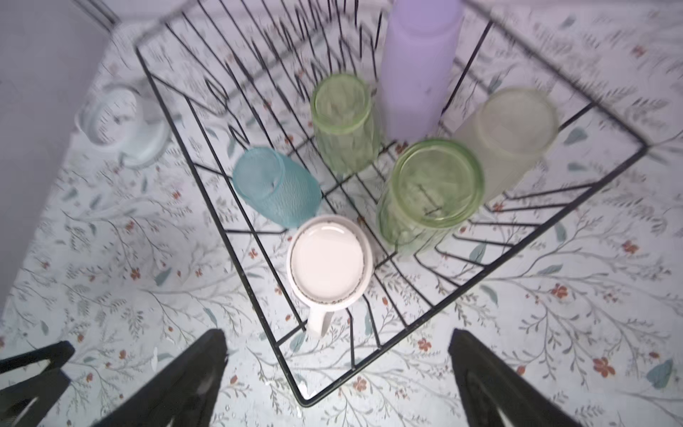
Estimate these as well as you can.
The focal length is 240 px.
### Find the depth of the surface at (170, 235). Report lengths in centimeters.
Close to 37.2 cm.

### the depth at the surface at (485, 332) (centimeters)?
Estimated at 27.6 cm.

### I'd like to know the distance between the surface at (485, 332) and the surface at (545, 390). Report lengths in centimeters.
~7.3 cm

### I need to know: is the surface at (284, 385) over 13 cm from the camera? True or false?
True

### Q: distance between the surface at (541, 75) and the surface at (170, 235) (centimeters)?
About 58.5 cm, straight-line.

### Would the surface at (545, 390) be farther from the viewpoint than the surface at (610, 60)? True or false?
False

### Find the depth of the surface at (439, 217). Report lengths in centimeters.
That's 15.4 cm.

